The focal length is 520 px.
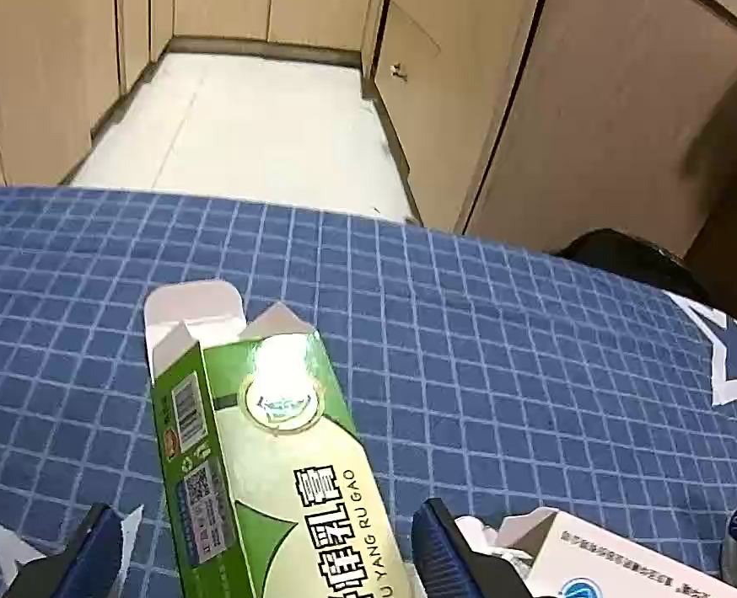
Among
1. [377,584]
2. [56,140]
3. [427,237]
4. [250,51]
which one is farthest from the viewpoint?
[250,51]

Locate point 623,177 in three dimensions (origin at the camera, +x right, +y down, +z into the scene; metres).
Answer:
(0.456, -0.223, 0.822)

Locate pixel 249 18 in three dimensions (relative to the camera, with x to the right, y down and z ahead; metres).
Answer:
(-0.436, -1.199, 1.918)

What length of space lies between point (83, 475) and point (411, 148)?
3.950 feet

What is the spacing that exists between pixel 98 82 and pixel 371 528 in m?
1.38

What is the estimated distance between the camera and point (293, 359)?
0.14 metres

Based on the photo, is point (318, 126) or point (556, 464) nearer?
point (556, 464)

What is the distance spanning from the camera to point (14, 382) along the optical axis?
0.14 meters

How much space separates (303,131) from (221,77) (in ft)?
1.78

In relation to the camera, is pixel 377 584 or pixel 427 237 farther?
pixel 427 237

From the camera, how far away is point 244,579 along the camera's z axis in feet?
0.32

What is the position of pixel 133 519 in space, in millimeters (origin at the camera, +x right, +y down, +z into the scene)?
(-63, 60, 121)

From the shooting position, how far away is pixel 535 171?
2.672 feet

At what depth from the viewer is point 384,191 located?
1343 millimetres

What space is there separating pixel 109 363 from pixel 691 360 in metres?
0.28

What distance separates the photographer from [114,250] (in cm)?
19.9

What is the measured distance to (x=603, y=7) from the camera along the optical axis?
618 mm

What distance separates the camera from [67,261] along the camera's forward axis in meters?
0.19

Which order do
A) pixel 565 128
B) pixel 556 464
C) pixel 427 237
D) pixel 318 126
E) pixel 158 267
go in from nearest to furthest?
1. pixel 556 464
2. pixel 158 267
3. pixel 427 237
4. pixel 565 128
5. pixel 318 126

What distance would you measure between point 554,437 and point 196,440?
0.13m

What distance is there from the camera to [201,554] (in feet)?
0.35

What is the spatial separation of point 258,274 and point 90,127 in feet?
3.96

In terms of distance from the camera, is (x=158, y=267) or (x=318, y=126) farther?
(x=318, y=126)
